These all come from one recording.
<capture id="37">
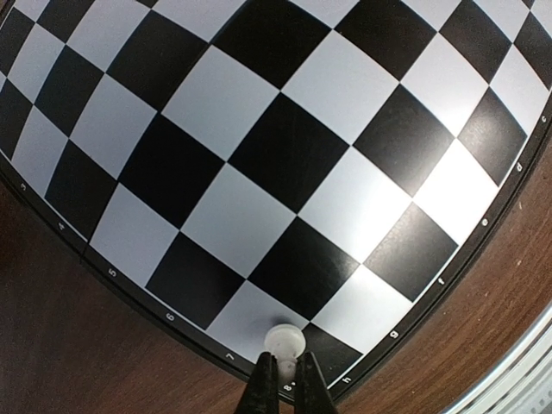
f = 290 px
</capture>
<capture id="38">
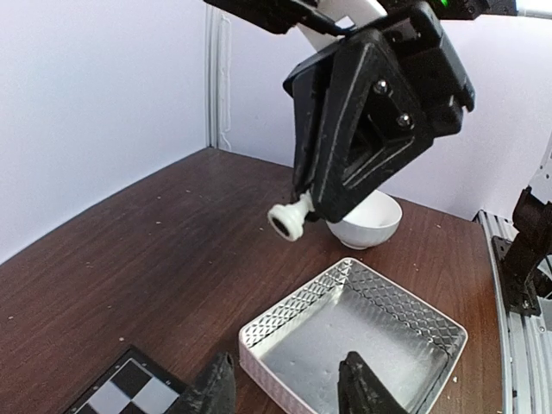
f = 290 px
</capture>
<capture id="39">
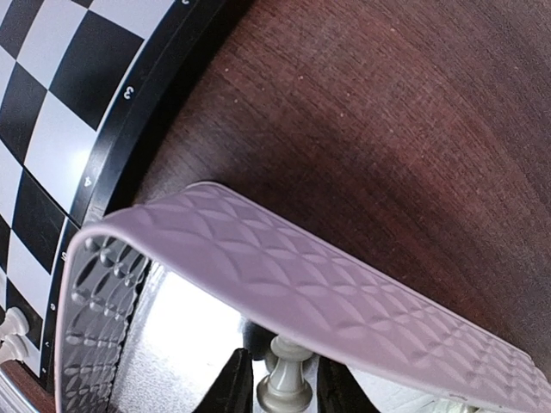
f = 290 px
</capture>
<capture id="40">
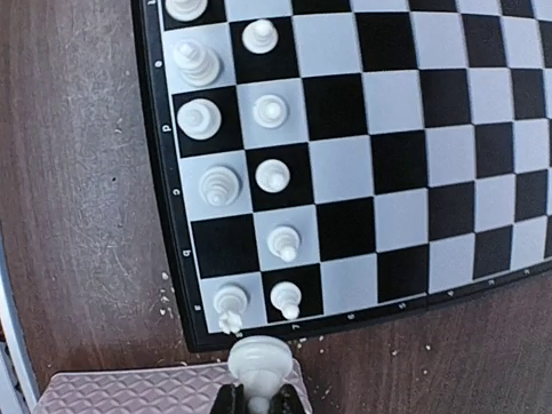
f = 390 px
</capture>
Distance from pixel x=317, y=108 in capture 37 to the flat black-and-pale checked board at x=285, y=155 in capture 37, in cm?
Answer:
2.0 cm
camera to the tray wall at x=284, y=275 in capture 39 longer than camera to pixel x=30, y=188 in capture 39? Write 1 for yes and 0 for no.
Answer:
0
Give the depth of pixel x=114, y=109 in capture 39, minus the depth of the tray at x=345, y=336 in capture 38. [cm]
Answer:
-22.0 cm
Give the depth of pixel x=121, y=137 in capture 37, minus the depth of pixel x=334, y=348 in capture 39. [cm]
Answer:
5.7 cm
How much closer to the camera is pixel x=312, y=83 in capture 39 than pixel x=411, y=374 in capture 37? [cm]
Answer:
5.9 cm
